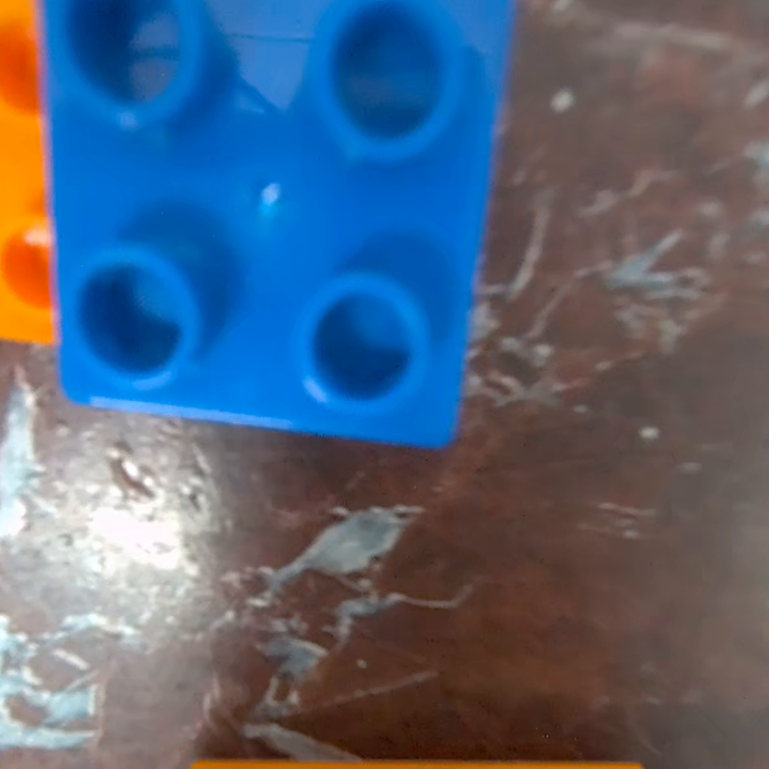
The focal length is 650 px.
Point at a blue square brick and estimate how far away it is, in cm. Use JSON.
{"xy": [281, 74], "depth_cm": 4.4}
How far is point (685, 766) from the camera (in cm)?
10.1
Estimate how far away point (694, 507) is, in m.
0.087
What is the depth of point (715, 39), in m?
0.070
